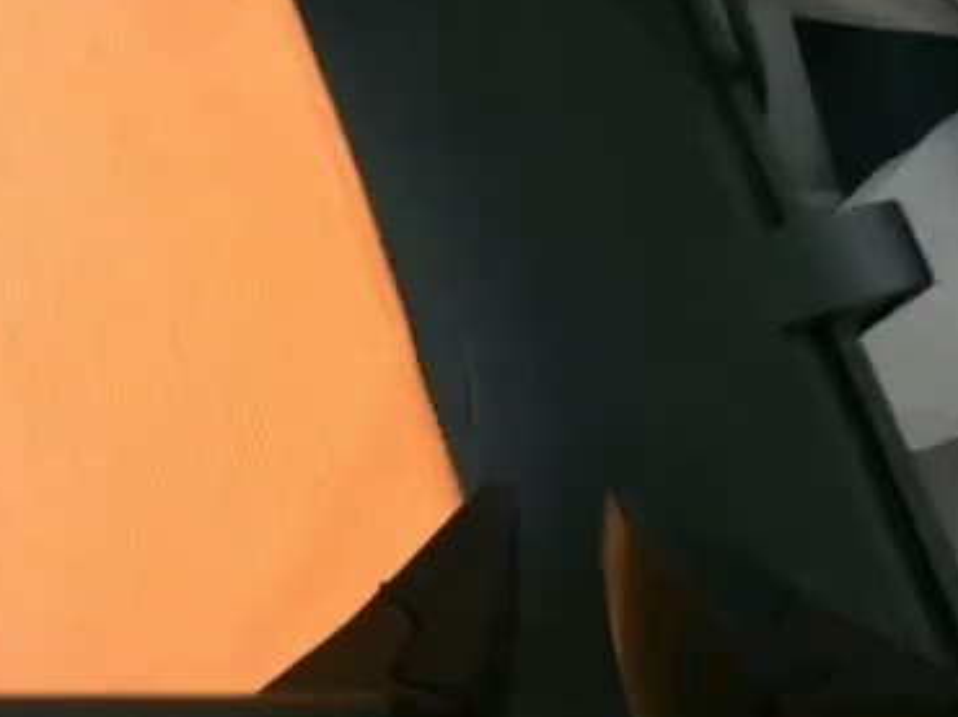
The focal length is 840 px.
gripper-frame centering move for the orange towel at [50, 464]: left by 11.7 cm / down by 3.3 cm
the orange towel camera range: 20.4 cm
